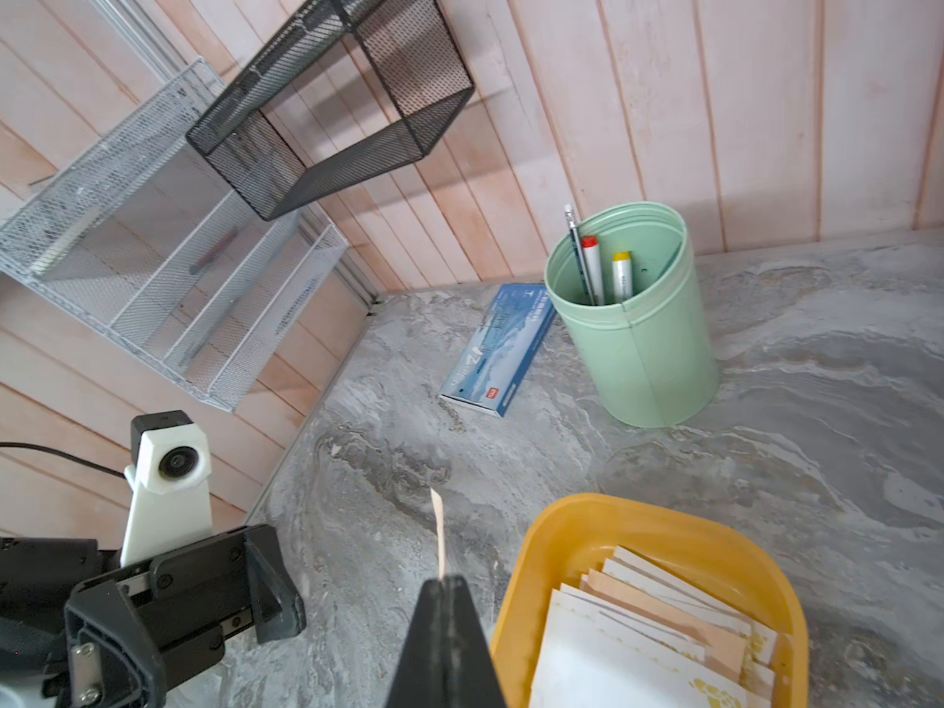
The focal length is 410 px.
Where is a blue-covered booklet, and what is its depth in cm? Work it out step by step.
Pixel: (480, 384)
Edges: (470, 406), (532, 284)
Size in pixels = sqrt((532 - 470)^2 + (406 - 284)^2) = 137 px
Actual size ≈ 18.9 cm
Depth = focal length * actual size / size in pixels = 410 * 18.9 / 137 = 56.6 cm
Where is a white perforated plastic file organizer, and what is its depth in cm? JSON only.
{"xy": [138, 243], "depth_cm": 56.6}
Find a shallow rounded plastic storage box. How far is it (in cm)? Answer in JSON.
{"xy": [579, 529], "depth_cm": 34.0}
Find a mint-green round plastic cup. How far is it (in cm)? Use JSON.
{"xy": [641, 341], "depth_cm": 31.2}
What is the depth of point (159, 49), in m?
0.580
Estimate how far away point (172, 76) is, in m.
0.589
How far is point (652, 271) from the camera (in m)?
0.365
